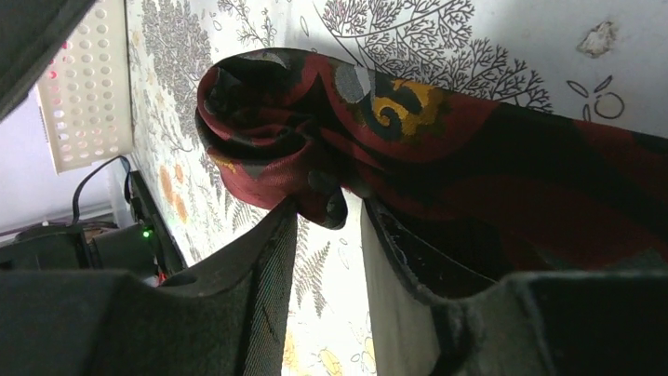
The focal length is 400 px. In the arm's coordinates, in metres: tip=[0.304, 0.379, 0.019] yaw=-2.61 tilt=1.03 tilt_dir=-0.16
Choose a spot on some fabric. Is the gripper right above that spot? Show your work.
Fabric: at (595, 192)
Where the gripper would land: (330, 206)
Offset right in the image ≈ 0.082 m
Offset up in the image ≈ 0.032 m
Image right, in the arm's axes = (cos(yaw), sin(yaw)) = (cos(-2.61), sin(-2.61)) = (-0.862, -0.507)
Image up, in the arm's axes = (-sin(yaw), cos(yaw)) = (0.507, -0.862)
Move = offset right × image right + offset up × image up = 0.082 × (-0.862, -0.507) + 0.032 × (0.507, -0.862) = (-0.054, -0.069) m
Goal = tip + move = (0.304, 0.379) + (-0.054, -0.069) = (0.250, 0.310) m
Length of the move = √((-0.054)² + (-0.069)²) = 0.088 m
Lined up (within 0.02 m)? 0.088 ≥ 0.02, so no
